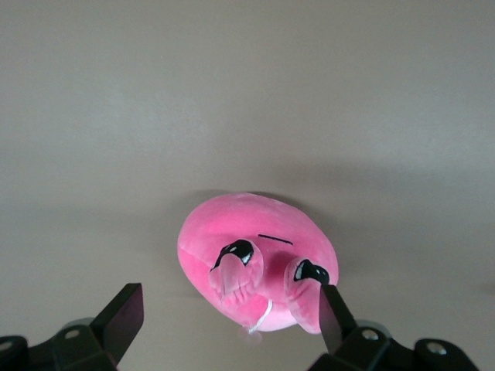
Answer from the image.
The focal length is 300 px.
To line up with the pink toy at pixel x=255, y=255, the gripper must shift right.
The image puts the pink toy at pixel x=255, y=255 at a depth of 0.253 metres.
